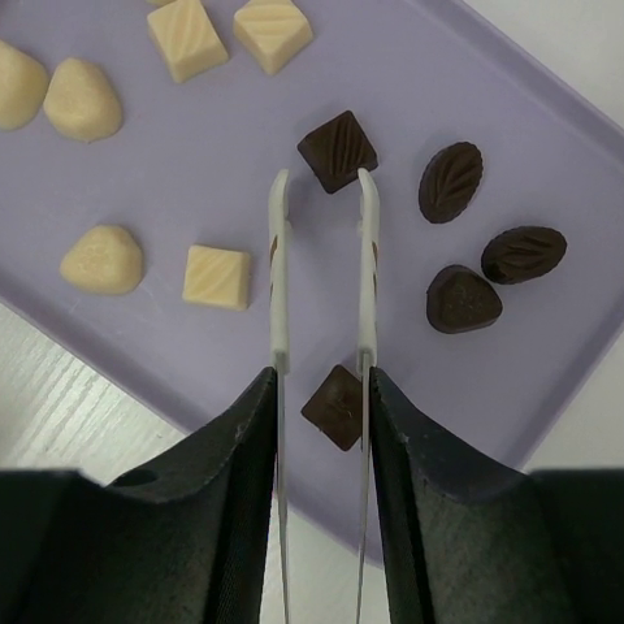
Query: distance camera the small dark square at pixel column 333, row 410
I need it in centimeters. Just the number.
Result: 21.5
Query: Operator check: the lilac tray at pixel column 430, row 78 left or right of TCP?
Result: right
Query: Verify: TCP axis passes within 2.2 cm of the dark chocolate square at pixel column 336, row 150.
Result: yes
Query: how far left or right do the fingers have to go to be in line with the small dark square at pixel column 333, row 410
I need it in centimeters.
Result: 0.4 right
Query: Going 9.2 cm along the direction the fingers point: short of the lilac tray still?
Result: yes
Query: 22 cm forward along the gripper axis — would that still leave it short of the dark chocolate square at pixel column 336, row 150?
Result: no
